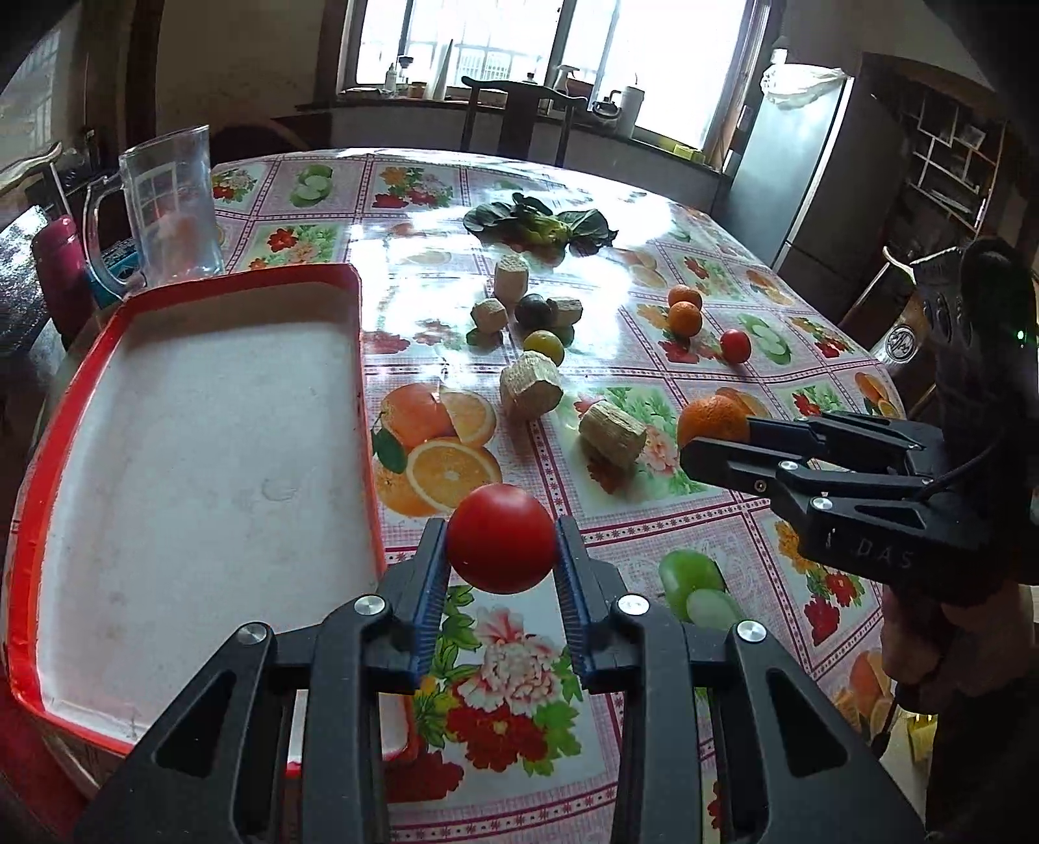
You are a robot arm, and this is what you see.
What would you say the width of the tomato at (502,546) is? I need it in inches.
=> About 1.3 inches
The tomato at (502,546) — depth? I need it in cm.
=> About 10.2 centimetres
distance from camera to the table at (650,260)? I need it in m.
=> About 0.438 metres
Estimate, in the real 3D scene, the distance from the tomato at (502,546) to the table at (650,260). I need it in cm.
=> About 45.0 centimetres
